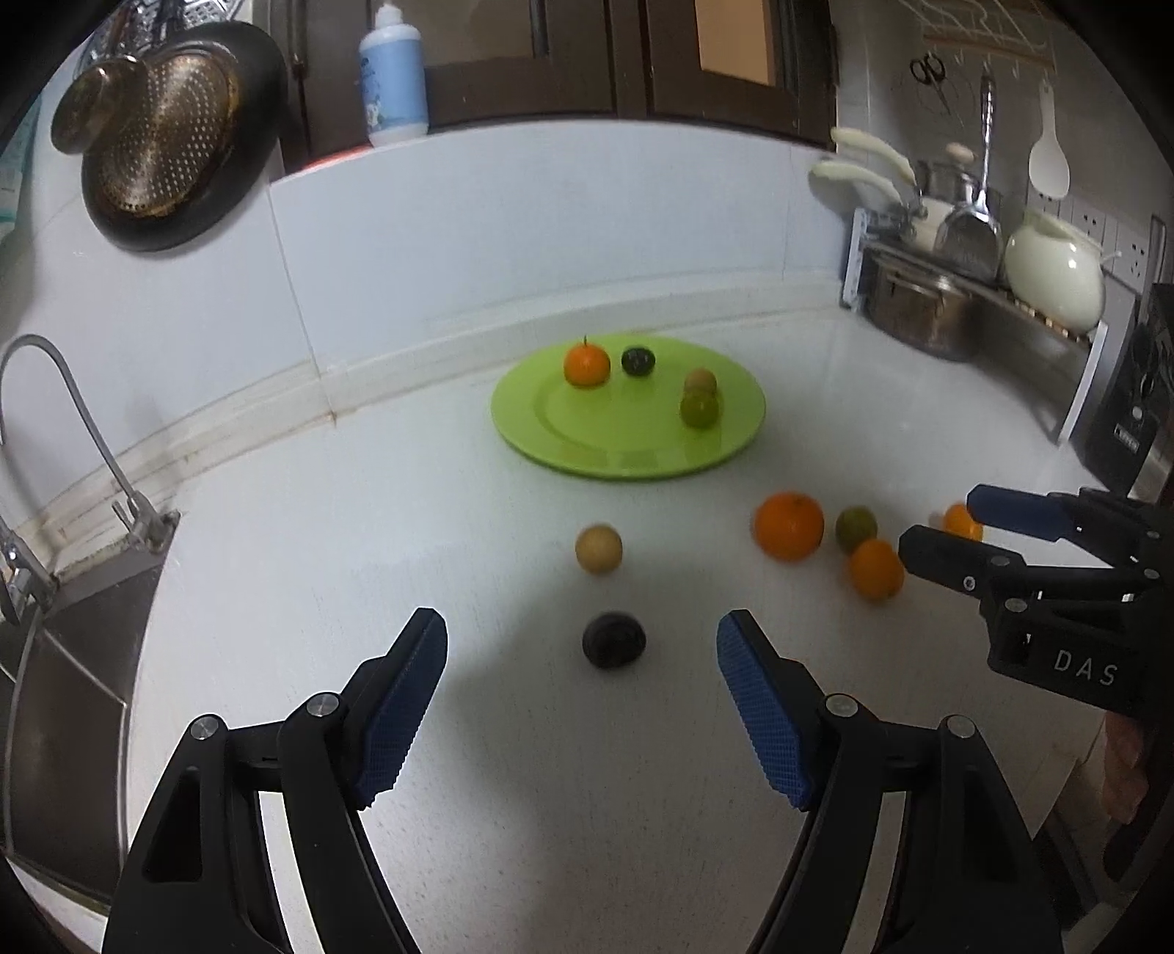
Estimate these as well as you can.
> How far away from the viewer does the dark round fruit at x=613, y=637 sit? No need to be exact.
The camera is 19 cm from the dark round fruit at x=613, y=637.
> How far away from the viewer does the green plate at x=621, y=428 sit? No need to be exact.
The camera is 33 cm from the green plate at x=621, y=428.
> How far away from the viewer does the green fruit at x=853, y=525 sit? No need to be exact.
The camera is 22 cm from the green fruit at x=853, y=525.
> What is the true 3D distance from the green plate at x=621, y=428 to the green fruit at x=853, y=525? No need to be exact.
Best guess: 18 cm.
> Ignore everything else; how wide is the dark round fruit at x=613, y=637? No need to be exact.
About 3 cm.
